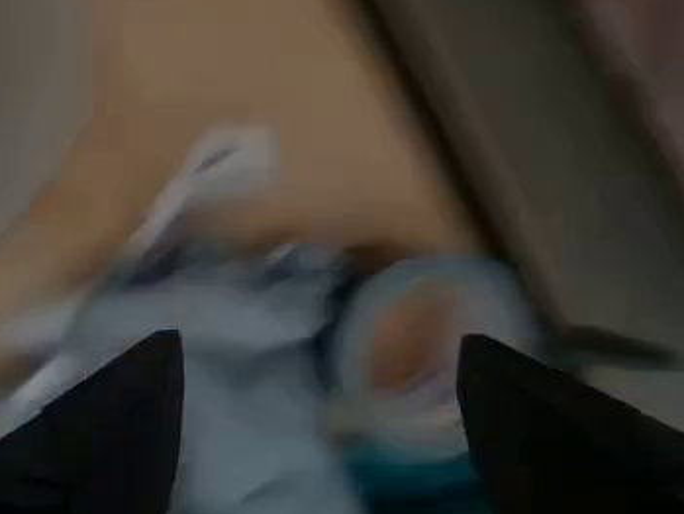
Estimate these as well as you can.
what depth is point (426, 61) at
Answer: approximately 36.9 cm
Depth reading at point (240, 271)?
Answer: approximately 33.0 cm
Judging from the image, how far is point (577, 409) from point (588, 65)?
Answer: approximately 121.2 cm
